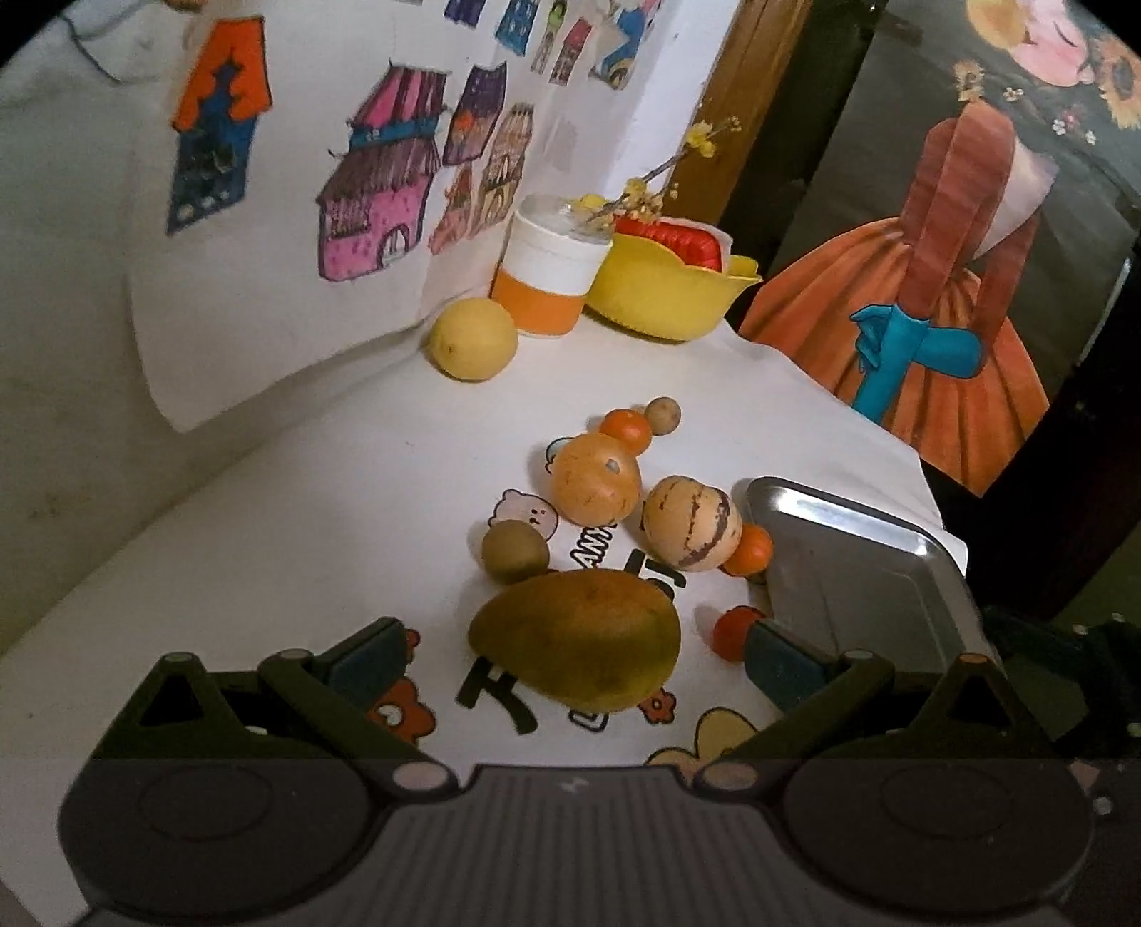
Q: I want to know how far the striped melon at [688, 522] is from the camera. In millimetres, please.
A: 249 mm
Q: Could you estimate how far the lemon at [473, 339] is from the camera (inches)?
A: 12.5 in
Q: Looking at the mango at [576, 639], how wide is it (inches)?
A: 2.6 in
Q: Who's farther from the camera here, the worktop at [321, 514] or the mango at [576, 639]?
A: the worktop
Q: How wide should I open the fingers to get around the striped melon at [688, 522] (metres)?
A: 0.052 m
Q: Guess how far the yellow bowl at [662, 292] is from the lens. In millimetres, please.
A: 454 mm
